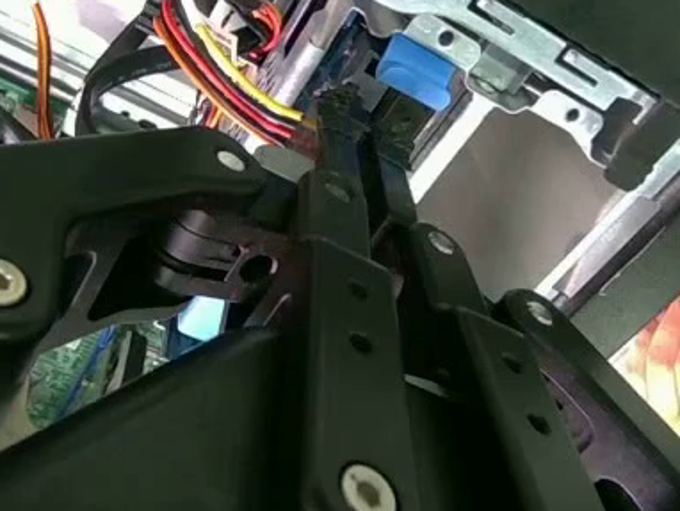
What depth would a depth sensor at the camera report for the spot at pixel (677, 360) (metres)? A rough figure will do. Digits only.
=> 0.40
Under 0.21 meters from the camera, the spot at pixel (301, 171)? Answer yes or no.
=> Yes.
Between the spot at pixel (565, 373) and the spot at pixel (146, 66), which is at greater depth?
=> spot at pixel (146, 66)
